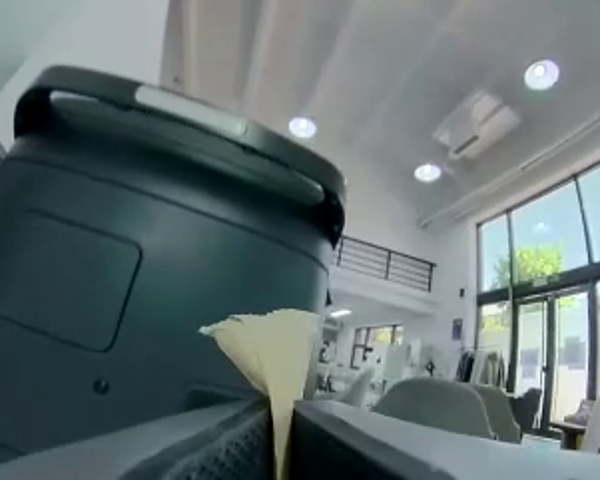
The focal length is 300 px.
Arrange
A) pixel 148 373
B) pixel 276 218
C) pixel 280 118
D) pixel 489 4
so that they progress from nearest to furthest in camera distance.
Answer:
1. pixel 148 373
2. pixel 276 218
3. pixel 489 4
4. pixel 280 118

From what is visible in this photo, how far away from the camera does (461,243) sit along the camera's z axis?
6546 mm

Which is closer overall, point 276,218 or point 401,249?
point 276,218

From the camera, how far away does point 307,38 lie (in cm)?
437.7

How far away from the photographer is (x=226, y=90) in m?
5.559

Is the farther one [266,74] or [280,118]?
[280,118]

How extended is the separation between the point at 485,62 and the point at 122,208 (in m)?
5.459

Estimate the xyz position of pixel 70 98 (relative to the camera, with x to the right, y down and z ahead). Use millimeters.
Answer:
(-257, -165, 271)

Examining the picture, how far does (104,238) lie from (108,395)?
0.166 m

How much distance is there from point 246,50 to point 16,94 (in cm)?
544.7

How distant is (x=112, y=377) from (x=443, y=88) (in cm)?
571.7

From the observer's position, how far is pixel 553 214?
15.651 feet

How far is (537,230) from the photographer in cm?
503.6

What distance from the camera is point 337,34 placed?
4224mm

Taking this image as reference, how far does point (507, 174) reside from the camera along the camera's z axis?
5185 millimetres

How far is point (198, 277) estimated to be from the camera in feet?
1.046

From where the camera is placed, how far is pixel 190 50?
4.558m

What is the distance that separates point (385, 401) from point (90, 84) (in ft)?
3.184

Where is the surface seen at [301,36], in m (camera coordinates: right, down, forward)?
(0.072, -3.286, 4.362)

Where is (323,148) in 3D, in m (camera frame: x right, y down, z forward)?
(0.527, -1.981, 6.362)

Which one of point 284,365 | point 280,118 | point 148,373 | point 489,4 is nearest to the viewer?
point 284,365

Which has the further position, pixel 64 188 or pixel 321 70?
pixel 321 70

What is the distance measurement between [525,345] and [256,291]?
19.933 feet
